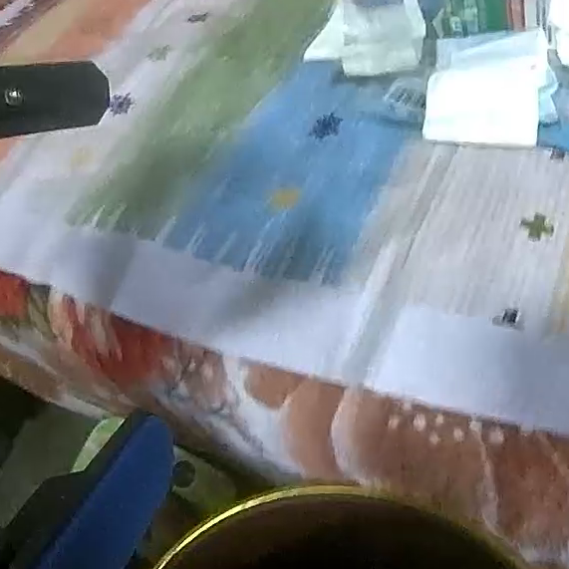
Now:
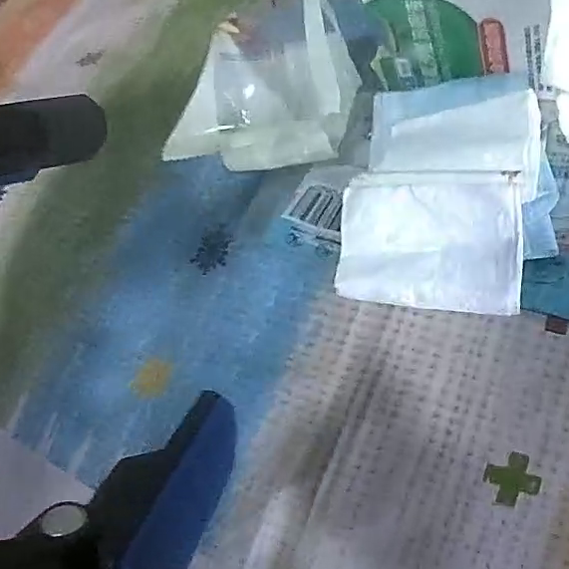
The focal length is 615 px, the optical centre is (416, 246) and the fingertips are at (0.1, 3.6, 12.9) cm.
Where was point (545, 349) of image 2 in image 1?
[552, 165]
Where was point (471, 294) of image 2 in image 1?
[508, 137]
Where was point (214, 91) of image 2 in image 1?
[342, 21]
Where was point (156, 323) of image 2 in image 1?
[284, 166]
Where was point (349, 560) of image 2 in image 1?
[437, 275]
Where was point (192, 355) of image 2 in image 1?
[316, 181]
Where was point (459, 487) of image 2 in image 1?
[505, 232]
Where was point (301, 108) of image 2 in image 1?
[399, 35]
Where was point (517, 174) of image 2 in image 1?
[534, 69]
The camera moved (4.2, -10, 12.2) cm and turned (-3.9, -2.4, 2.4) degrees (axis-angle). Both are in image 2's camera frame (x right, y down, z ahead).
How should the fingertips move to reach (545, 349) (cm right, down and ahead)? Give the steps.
Same point in image 1: (552, 165)
Lens distortion: small
Corrected for the turn = (552, 165) rotated by (3.9, 2.4, -2.4) degrees = (577, 115)
Shift in y = 115 - 349 = -234 px
Pixels from centre = 115 - 246 = -131 px
Depth = (focal length * move down - pixels from centre * move ahead) / shift = (615 * (-10) - (-131) * 12.2) / (-234) = (-6150 - (-1598.2)) / (-234) = -4551.8 / (-234) = 19.5 cm
Right of the camera = (x - centre x) * depth / focal length = (545 - 416) * 19.5 / 615 = 4.1 cm
Down from the camera = (y - centre y) * depth / focal length = (349 - 246) * 19.5 / 615 = 3.3 cm
Offset = (right, down, depth) - fingertips = (4.1, 3.3, 19.5) - (0.1, 3.6, 12.9) = (4.0, -0.3, 6.6) cm
Between the fingers? no
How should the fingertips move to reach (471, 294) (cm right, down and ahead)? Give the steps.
Same point in image 1: (508, 137)
Lens distortion: small
Corrected for the turn = (508, 137) rotated by (3.9, 2.4, -2.4) degrees = (530, 88)
Shift in y = 88 - 294 = -206 px
Pixels from centre = 88 - 246 = -158 px
Depth = (focal length * move down - pixels from centre * move ahead) / shift = (615 * (-10) - (-158) * 12.2) / (-206) = (-6150 - (-1927.6)) / (-206) = -4222.4 / (-206) = 20.5 cm
Right of the camera = (x - centre x) * depth / focal length = (471 - 416) * 20.5 / 615 = 1.8 cm
Down from the camera = (y - centre y) * depth / focal length = (294 - 246) * 20.5 / 615 = 1.6 cm
Offset = (right, down, depth) - fingertips = (1.8, 1.6, 20.5) - (0.1, 3.6, 12.9) = (1.7, -2.0, 7.6) cm
Between the fingers? no
